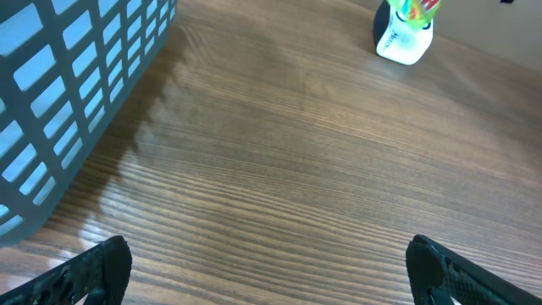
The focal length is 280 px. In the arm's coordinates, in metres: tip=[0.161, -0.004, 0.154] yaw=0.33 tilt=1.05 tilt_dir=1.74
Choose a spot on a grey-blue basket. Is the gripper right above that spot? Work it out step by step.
Grey-blue basket: pixel (81, 45)
Spot straight below the gripper: (214, 296)
Offset right in the picture ≈ -0.112 m
Offset up in the picture ≈ 0.125 m
Picture right, in the arm's axes = (cos(yaw), sin(yaw)) = (cos(0.33), sin(0.33)) = (0.946, 0.324)
Picture up, in the arm's axes = (-sin(yaw), cos(yaw)) = (-0.324, 0.946)
Move = offset right × picture right + offset up × picture up = -0.112 × (0.946, 0.324) + 0.125 × (-0.324, 0.946) = (-0.146, 0.082) m
New position = tip + move = (0.161, -0.004) + (-0.146, 0.082) = (0.015, 0.078) m
Length of the move = √((-0.146)² + 0.082²) = 0.167 m
Lined up (within 0.02 m)? 0.167 ≥ 0.02, so no
